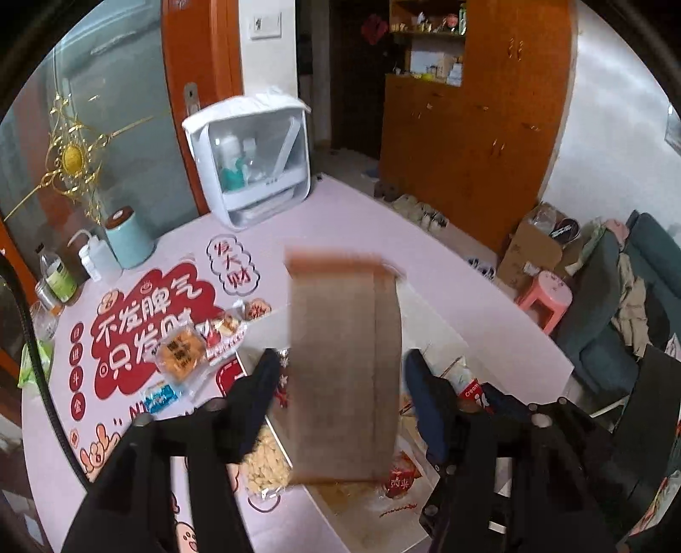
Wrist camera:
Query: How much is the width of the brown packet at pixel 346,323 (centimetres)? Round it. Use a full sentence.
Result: The width of the brown packet at pixel 346,323 is 5 centimetres.
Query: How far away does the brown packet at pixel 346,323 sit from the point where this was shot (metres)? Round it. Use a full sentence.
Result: In camera coordinates, the brown packet at pixel 346,323 has a depth of 0.12 metres.
